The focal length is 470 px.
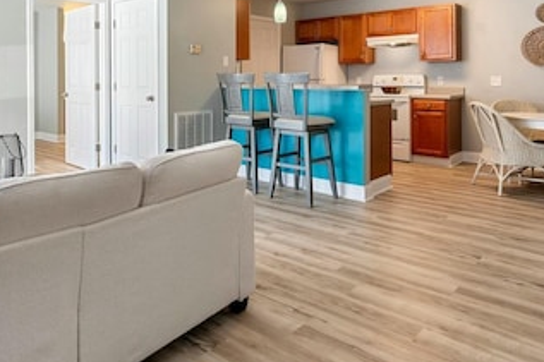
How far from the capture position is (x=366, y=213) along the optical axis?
13.7ft

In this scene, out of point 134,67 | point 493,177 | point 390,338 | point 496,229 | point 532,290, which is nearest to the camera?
point 390,338

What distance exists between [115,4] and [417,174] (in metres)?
4.13

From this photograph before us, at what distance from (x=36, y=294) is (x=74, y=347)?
0.83 ft

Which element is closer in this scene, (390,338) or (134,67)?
(390,338)

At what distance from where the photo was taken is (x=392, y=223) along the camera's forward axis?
3.90 m

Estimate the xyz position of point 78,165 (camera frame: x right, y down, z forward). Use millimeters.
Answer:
(-2532, -204, 5805)

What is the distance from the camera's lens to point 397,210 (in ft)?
14.1

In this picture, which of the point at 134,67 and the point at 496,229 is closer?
the point at 496,229

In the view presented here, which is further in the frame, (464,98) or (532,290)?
(464,98)

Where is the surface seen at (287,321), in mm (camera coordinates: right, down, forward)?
(50, 634, 2305)

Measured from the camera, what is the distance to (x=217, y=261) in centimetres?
211

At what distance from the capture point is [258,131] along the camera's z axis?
17.2ft

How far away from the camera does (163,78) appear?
4.77 m

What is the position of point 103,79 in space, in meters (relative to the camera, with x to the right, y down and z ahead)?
(-2.01, -1.21, 5.25)

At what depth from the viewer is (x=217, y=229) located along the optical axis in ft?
6.83

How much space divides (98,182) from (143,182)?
22 centimetres

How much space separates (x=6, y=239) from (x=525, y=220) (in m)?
3.97

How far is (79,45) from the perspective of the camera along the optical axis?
17.7 ft

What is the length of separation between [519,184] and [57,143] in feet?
22.1

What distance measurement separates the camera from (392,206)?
442cm

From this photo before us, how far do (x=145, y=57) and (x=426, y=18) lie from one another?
158 inches

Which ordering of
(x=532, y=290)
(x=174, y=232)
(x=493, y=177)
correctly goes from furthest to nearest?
(x=493, y=177), (x=532, y=290), (x=174, y=232)
